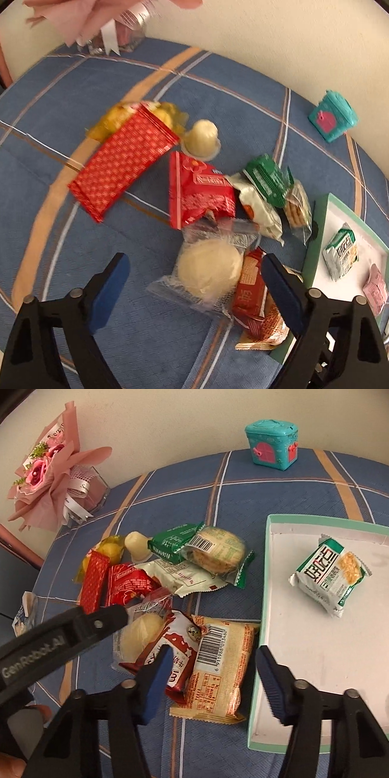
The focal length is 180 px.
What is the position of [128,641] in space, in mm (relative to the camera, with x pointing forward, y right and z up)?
(162, -65, -54)

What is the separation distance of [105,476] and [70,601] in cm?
41.8

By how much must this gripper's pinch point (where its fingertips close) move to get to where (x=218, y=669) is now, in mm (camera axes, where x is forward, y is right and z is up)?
(2, 4, -17)

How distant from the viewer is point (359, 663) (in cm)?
10.8

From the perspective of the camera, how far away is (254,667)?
0.149 meters

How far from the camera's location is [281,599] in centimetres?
16.7

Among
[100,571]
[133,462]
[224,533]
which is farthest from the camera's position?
[133,462]

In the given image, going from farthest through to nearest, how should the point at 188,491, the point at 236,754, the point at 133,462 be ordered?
the point at 133,462 → the point at 188,491 → the point at 236,754

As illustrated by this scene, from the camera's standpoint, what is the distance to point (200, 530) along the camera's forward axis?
203mm

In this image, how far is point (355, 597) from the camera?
0.135 m

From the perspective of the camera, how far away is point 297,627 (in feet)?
0.490

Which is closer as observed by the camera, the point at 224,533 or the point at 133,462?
the point at 224,533

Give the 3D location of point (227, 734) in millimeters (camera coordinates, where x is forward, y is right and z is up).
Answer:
(129, 28, -142)

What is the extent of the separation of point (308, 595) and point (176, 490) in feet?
0.950

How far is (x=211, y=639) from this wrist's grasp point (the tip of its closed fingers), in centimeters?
1.5

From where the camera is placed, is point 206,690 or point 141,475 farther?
point 141,475

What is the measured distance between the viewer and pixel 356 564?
0.413 feet

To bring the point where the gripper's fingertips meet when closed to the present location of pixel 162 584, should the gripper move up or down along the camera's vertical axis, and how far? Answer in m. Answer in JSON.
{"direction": "up", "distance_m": 0.047}

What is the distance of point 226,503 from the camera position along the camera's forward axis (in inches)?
9.94

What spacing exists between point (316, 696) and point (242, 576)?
5.23 inches

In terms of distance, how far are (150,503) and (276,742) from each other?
405 mm

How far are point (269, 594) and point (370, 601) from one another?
4.66 inches

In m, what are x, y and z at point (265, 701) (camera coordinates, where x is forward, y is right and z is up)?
(0.131, 0.062, -0.106)

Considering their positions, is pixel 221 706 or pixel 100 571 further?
pixel 100 571

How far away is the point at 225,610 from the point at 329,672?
0.404 feet

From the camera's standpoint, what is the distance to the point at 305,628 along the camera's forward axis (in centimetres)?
14.6

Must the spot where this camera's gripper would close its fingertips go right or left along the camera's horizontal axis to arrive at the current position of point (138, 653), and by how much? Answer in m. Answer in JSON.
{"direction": "left", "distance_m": 0.067}
